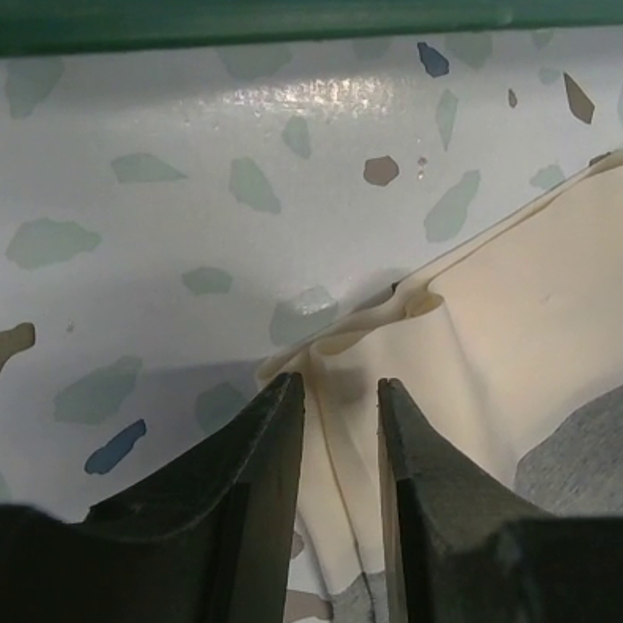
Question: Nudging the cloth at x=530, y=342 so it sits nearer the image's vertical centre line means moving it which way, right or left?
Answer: left

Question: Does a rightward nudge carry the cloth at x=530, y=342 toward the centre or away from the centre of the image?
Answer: away from the centre

